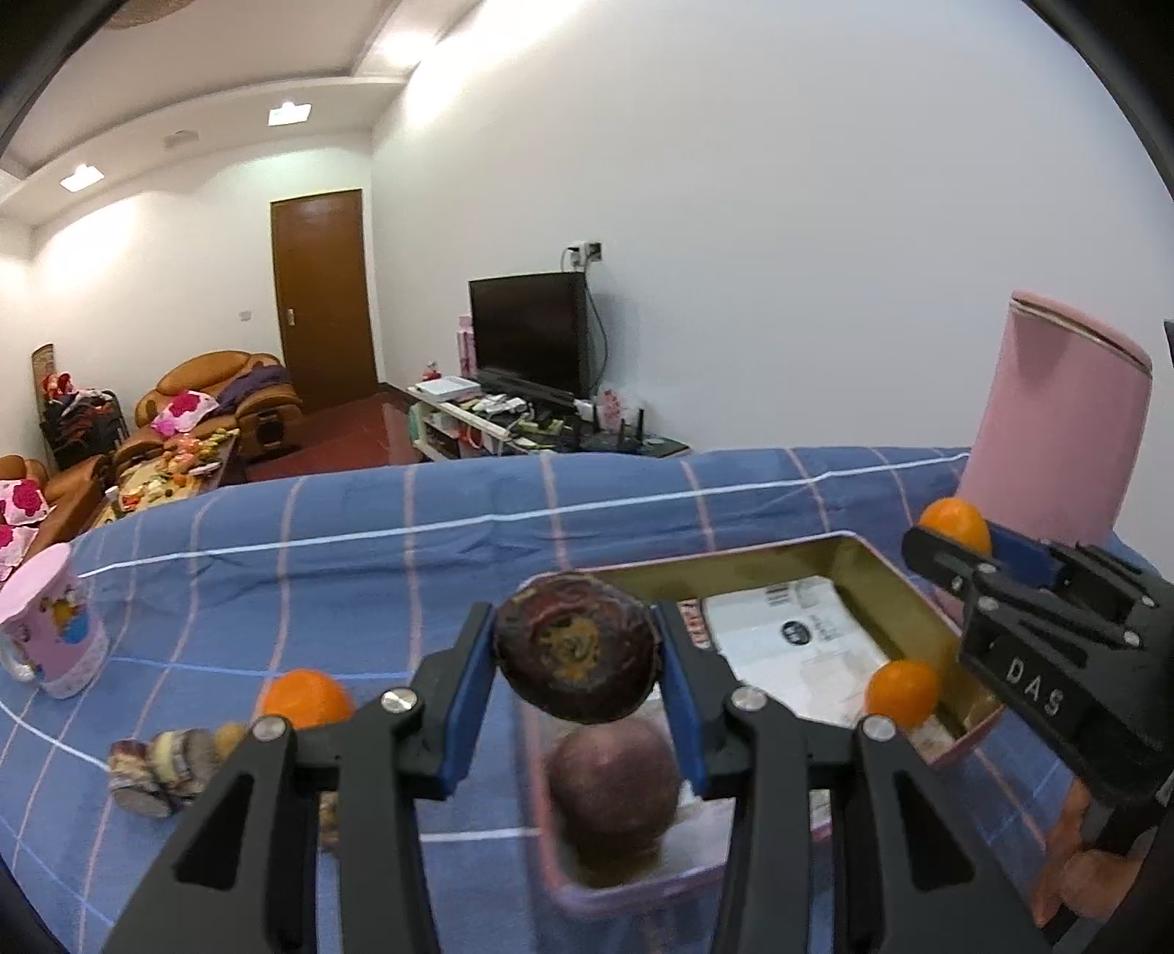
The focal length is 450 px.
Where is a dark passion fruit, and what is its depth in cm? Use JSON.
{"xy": [577, 646], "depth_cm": 9.9}
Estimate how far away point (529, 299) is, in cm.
157.5
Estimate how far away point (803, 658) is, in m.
0.211
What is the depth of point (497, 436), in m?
1.557
